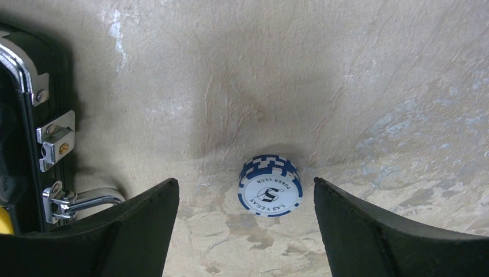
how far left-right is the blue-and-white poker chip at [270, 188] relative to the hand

Right by 1.5 cm.

